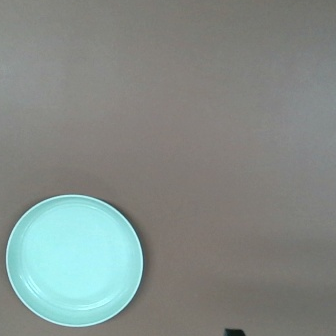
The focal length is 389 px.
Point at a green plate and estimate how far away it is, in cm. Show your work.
Pixel: (74, 260)
Edge pixels: (6, 260), (143, 260)
Size in pixels = 143 - 6 = 137 px
Actual size ≈ 20.0 cm
Distance = focal length × actual size / size in pixels = 389 × 20.0 / 137 = 56.8 cm
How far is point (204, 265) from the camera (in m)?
0.577
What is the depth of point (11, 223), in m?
0.579
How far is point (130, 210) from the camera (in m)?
0.569
